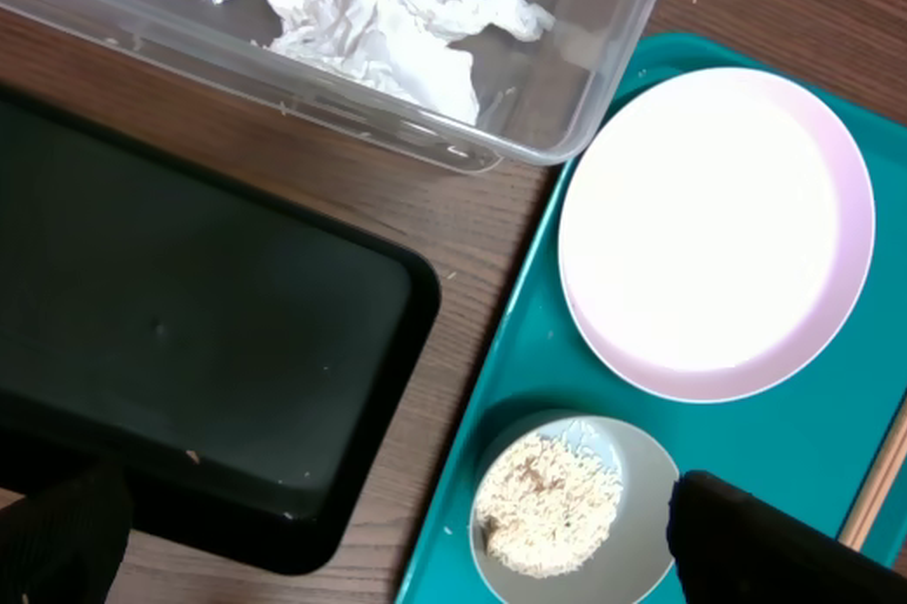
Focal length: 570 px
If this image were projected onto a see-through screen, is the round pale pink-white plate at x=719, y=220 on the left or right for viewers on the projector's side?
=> right
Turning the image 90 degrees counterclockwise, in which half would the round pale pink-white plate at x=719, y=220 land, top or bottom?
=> top
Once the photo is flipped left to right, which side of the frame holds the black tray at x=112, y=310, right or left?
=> right
